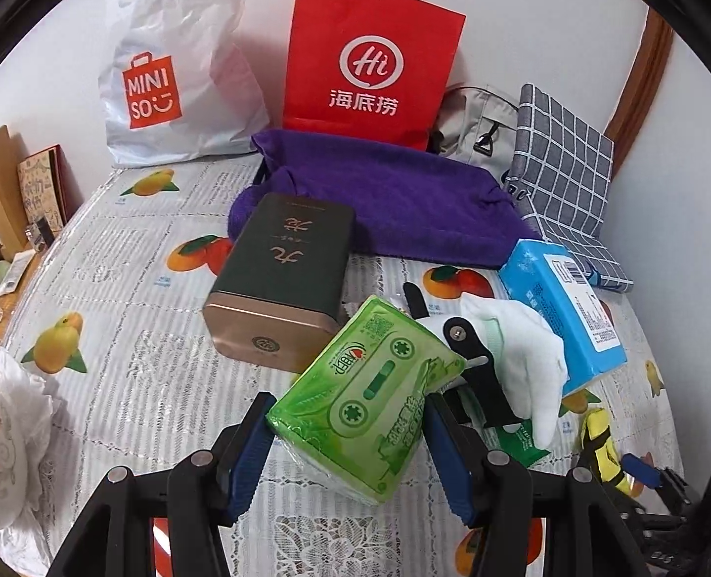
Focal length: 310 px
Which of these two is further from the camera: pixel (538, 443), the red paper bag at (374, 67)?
red paper bag at (374, 67)

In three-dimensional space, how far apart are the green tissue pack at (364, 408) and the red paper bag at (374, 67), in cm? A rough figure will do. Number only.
42

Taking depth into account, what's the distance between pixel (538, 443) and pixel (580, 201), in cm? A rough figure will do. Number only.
46

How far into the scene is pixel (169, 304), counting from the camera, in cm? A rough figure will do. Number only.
22

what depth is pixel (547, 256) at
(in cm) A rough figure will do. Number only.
27

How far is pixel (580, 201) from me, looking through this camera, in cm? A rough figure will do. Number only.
43

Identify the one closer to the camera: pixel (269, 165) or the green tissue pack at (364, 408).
green tissue pack at (364, 408)

